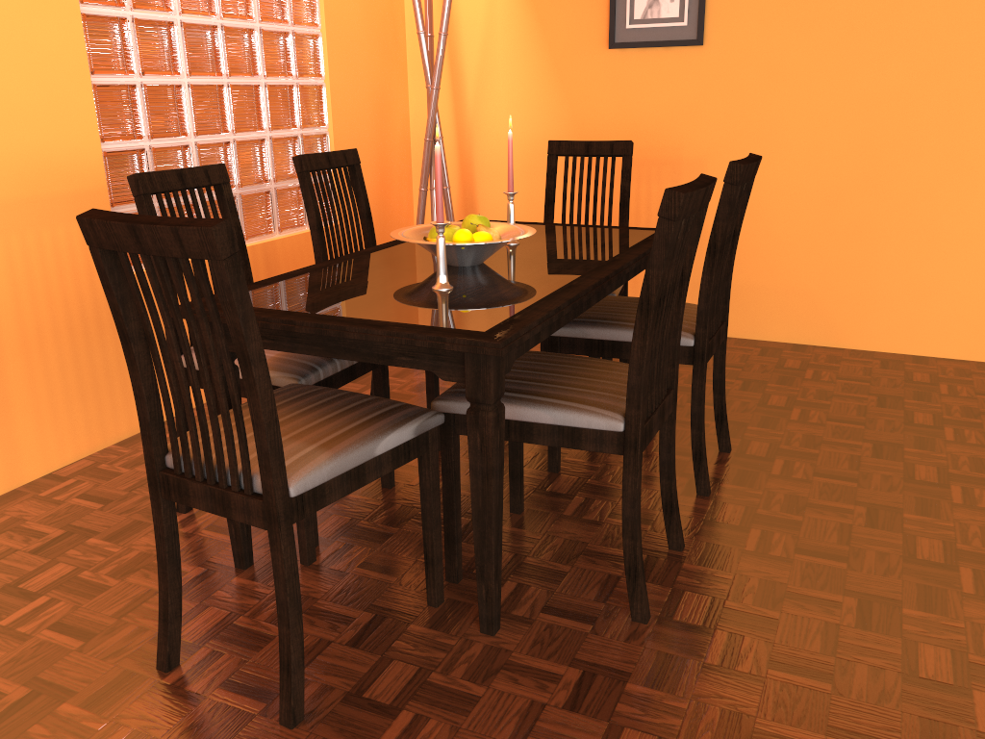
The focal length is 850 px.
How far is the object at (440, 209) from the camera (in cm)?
168.3
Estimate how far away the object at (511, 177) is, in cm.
218.4
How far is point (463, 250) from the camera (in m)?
1.944
